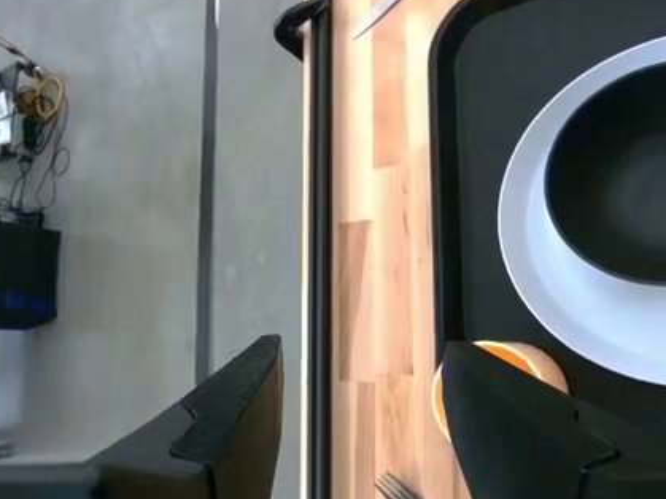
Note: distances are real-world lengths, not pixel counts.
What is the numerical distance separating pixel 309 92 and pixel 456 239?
0.840 ft

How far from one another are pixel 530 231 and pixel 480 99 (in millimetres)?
144

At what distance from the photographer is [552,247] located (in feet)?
1.455

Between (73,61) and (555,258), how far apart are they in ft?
9.695

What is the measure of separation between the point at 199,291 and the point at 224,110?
2.292ft

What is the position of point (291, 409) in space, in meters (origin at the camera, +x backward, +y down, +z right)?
(-1.590, 0.500, -0.130)

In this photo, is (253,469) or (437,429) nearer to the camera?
(253,469)

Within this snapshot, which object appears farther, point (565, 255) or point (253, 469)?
point (565, 255)

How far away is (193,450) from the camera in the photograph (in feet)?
0.195

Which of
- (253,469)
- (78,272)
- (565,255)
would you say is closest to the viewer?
(253,469)

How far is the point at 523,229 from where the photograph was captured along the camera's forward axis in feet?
1.484

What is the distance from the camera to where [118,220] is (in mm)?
2294

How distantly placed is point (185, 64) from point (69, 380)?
60.37 inches

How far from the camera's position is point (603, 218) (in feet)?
1.316

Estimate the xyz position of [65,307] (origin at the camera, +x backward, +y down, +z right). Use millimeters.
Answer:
(-2442, 282, -1299)

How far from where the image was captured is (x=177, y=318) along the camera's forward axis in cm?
197.7

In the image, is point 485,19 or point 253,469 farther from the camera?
point 485,19

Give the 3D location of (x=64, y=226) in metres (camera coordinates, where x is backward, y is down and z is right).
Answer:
(-2.541, -0.115, -1.352)

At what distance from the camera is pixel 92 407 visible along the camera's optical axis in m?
2.212

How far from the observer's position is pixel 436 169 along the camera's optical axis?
1.677 feet

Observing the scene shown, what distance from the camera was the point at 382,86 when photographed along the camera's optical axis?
0.576 metres

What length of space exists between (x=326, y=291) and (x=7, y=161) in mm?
3057

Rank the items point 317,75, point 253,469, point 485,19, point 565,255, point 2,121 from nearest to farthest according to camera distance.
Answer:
point 253,469
point 565,255
point 485,19
point 317,75
point 2,121
